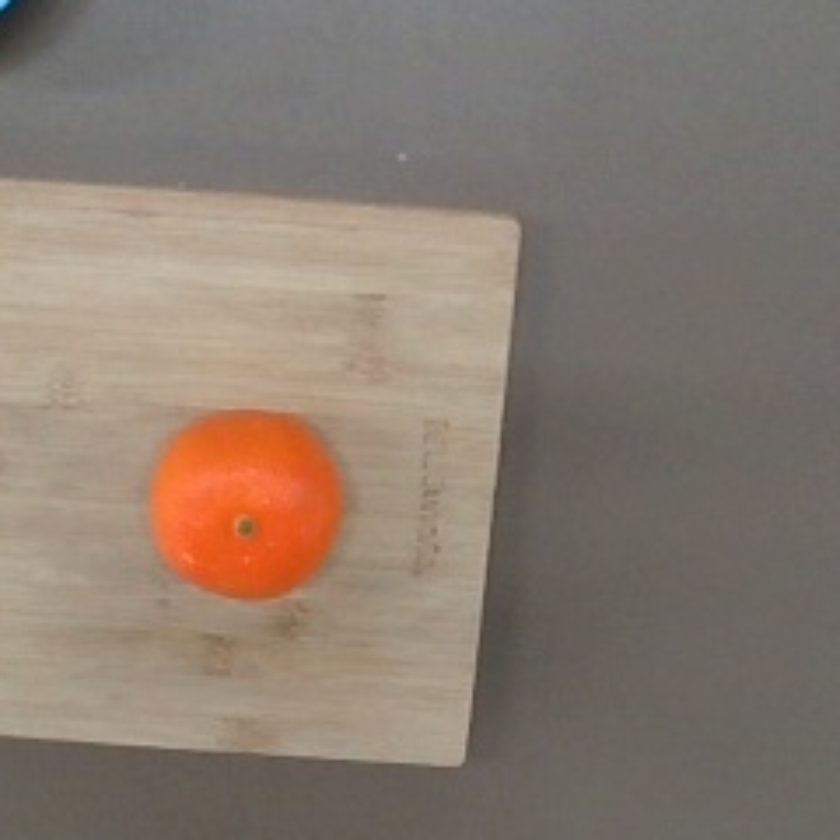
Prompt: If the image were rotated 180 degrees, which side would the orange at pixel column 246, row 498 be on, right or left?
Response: right

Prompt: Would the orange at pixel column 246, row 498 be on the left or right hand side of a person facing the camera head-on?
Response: right

